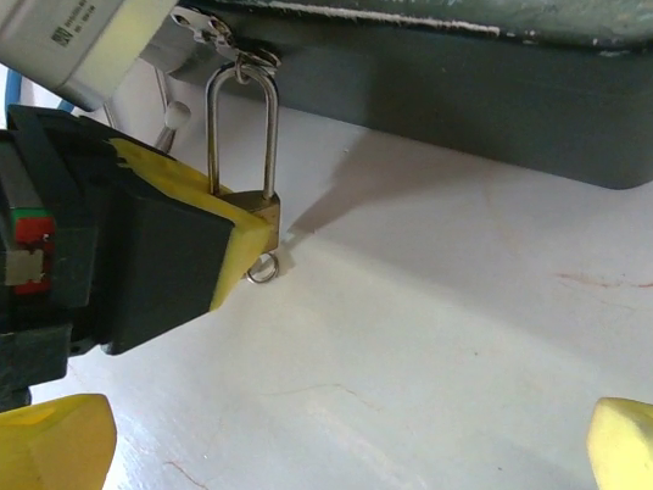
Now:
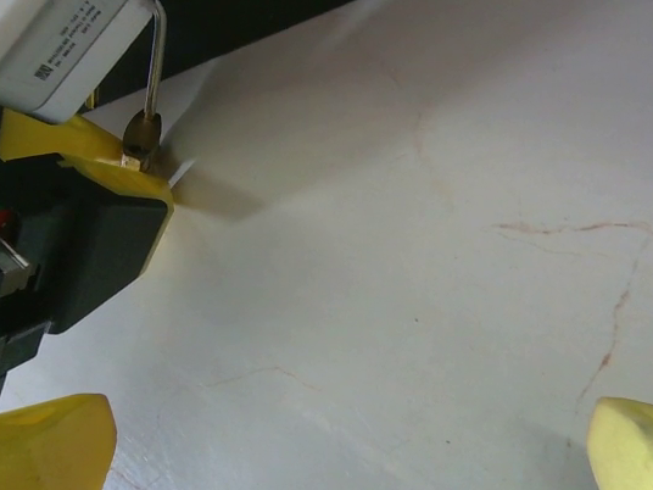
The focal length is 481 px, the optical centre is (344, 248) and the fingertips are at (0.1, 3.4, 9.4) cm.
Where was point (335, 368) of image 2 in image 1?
[395, 391]
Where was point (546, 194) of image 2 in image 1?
[607, 251]
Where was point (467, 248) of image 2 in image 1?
[528, 292]
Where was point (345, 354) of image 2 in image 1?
[405, 378]
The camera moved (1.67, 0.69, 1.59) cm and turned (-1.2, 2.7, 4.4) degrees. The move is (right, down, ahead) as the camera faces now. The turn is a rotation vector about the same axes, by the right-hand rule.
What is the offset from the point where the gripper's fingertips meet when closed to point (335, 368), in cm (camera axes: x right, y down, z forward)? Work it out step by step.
Match in image 1: (395, 391)
Lens distortion: small
Corrected for the turn = (395, 391) rotated by (1.2, -2.7, -4.4) degrees = (382, 376)
Disparity in x = 382 − 335 = 47 px
Pixels from centre = 382 − 344 = 38 px
Depth = (focal length × move right − pixels from centre × move ahead) ÷ disparity = (481 × 1.67 − 38 × 1.59) ÷ 47 = (803.27 − 60.42) ÷ 47 = 742.85 ÷ 47 = 15.8 cm
Right of the camera = (x − centre x) × depth ÷ focal length = (335 − 344) × 15.8 ÷ 481 = -0.3 cm
Down from the camera = (y − centre y) × depth ÷ focal length = (368 − 248) × 15.8 ÷ 481 = 3.9 cm
Offset = (right, down, depth) − fingertips = (-0.3, 3.9, 15.8) − (0.1, 3.4, 9.4) = (-0.4, 0.5, 6.4) cm
Would closing now pinch that exact spot? no
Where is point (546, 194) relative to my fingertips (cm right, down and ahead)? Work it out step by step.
Match in image 1: (607, 251)
Lens distortion: small
Corrected for the turn = (607, 251) rotated by (1.2, -2.7, -4.4) degrees = (578, 222)
Disparity in x = 578 − 546 = 32 px
Pixels from centre = 578 − 344 = 234 px
Depth = (focal length × move right − pixels from centre × move ahead) ÷ disparity = (481 × 1.67 − 234 × 1.59) ÷ 32 = (803.27 − 372.06) ÷ 32 = 431.21 ÷ 32 = 13.5 cm
Right of the camera = (x − centre x) × depth ÷ focal length = (546 − 344) × 13.5 ÷ 481 = 5.7 cm
Down from the camera = (y − centre y) × depth ÷ focal length = (194 − 248) × 13.5 ÷ 481 = -1.5 cm
Offset = (right, down, depth) − fingertips = (5.7, -1.5, 13.5) − (0.1, 3.4, 9.4) = (5.6, -4.9, 4.1) cm
Would closing now pinch that exact spot? no
